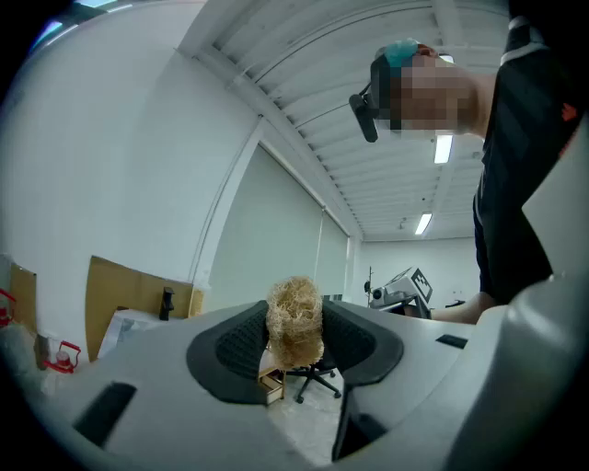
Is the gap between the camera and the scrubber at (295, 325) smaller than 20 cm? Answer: yes
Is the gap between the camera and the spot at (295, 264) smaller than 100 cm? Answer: no
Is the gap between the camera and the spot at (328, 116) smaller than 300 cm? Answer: yes
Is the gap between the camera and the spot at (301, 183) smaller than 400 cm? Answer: yes
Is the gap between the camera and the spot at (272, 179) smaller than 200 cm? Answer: yes
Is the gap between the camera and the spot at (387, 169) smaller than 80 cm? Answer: no
